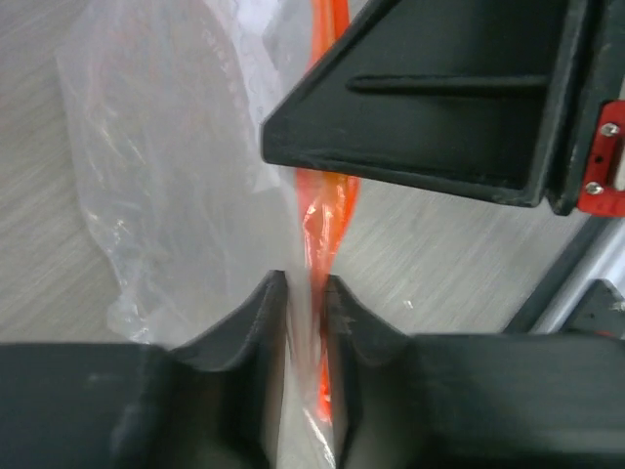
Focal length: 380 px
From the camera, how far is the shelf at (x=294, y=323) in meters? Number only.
not in this picture
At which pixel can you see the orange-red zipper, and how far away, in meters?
(x=327, y=210), 0.135 m
